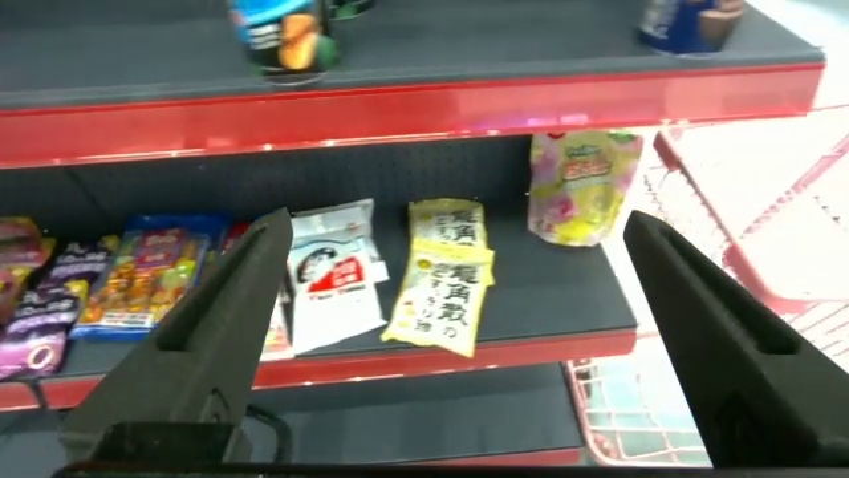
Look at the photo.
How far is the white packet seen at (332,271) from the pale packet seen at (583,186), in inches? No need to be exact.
approximately 17 in
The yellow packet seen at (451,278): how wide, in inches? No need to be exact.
approximately 5 in
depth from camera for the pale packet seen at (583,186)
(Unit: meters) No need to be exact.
approximately 0.71 m
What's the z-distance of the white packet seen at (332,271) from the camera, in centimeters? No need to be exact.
approximately 68 cm
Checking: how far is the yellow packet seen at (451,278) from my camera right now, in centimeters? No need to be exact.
approximately 69 cm
